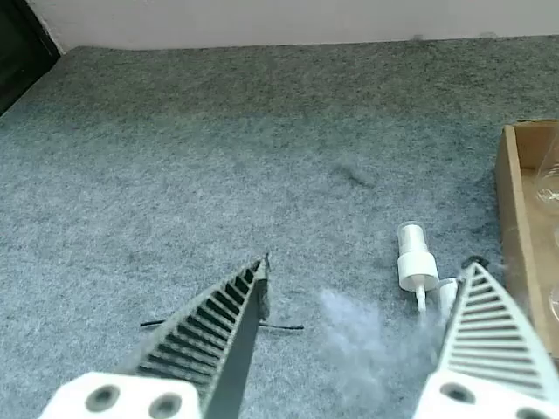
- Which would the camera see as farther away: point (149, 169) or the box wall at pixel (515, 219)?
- point (149, 169)
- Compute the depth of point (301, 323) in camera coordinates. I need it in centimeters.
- roughly 24 centimeters
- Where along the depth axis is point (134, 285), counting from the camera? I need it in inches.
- roughly 11 inches
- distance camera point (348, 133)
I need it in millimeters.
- roughly 335 millimeters
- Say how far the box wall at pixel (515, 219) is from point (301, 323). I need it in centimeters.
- roughly 14 centimeters
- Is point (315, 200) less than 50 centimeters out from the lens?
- yes
